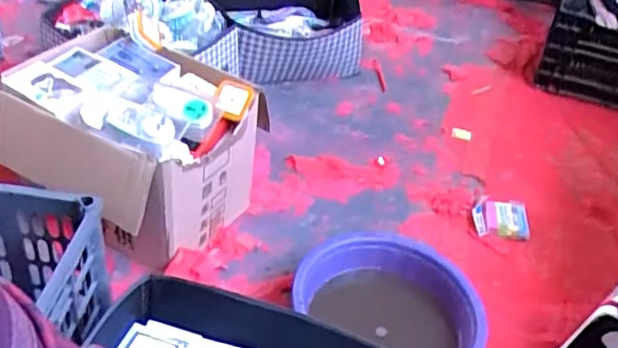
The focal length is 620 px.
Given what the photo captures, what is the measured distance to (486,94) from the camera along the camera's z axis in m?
1.735

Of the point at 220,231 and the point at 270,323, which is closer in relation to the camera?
the point at 270,323

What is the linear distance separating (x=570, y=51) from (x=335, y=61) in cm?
60.1

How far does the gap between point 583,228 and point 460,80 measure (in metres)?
0.576

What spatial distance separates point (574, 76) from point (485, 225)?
0.643 meters

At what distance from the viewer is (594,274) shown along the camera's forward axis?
4.094 feet

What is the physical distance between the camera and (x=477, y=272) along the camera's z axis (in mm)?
1265

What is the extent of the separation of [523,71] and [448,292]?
1.035 meters

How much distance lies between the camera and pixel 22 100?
103.3cm

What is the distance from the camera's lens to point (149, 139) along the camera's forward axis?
0.977 metres

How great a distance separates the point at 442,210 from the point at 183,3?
2.598ft

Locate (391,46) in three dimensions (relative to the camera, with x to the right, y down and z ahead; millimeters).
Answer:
(278, -430, 2103)

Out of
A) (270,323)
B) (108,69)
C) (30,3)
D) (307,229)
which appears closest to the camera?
(270,323)

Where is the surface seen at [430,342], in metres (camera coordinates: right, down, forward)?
(0.220, 0.306, 1.150)

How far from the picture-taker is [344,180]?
1408 millimetres

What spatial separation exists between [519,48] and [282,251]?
122.7cm

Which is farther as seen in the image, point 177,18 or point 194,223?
point 177,18

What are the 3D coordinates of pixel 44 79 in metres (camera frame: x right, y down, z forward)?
(-0.459, -0.163, 1.059)

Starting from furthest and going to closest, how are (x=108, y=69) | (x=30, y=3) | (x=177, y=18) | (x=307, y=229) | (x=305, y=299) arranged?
(x=30, y=3)
(x=177, y=18)
(x=307, y=229)
(x=108, y=69)
(x=305, y=299)

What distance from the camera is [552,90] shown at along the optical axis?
1761 millimetres

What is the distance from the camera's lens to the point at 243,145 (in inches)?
44.63

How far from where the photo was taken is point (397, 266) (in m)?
1.102
